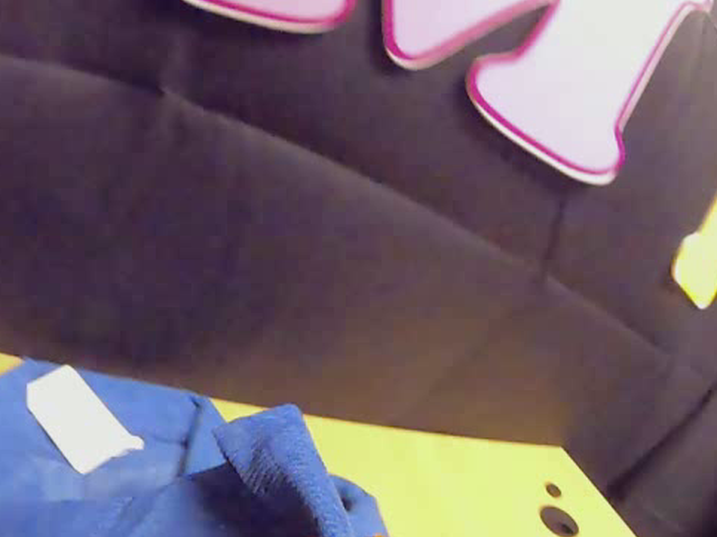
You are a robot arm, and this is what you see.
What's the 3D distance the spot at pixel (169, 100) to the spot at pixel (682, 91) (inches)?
Around 15.2 in, point to point.
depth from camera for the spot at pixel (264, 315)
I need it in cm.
The spot at pixel (264, 315) sits about 33.0 cm away.
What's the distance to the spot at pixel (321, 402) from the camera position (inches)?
Around 15.1 in.
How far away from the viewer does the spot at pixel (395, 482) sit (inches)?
Close to 14.3 in.
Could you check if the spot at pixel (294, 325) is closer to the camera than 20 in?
Yes
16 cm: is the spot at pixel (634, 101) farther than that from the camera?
Yes
